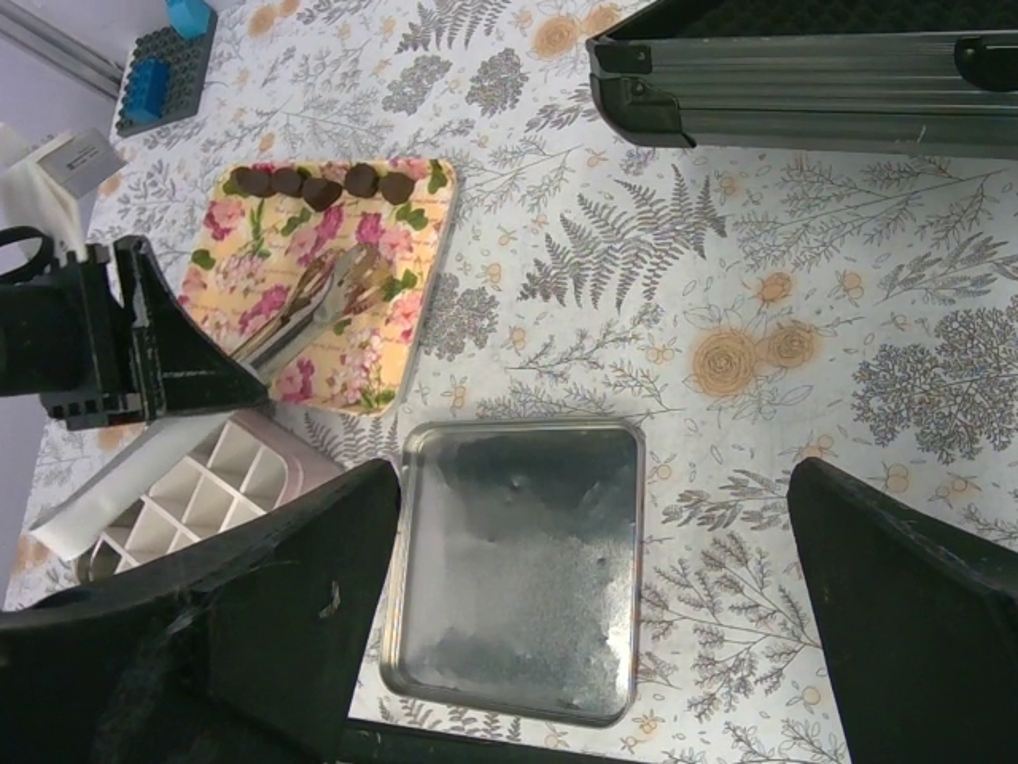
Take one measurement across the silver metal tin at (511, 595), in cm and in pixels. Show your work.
True size ≈ 18.7 cm
Opposite edges: (505, 712), (520, 423)
Size in the image = sqrt((520 - 505)^2 + (712 - 423)^2) = 289 px
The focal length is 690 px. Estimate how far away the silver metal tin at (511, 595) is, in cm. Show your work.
Distance from the camera = focal length * true size / size in the image = 690 * 18.7 / 289 = 44.6 cm
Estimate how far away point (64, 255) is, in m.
0.359
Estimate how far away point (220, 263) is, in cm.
65.6
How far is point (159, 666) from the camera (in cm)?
6.9
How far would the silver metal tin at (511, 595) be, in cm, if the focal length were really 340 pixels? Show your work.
Distance from the camera = focal length * true size / size in the image = 340 * 18.7 / 289 = 22.0 cm
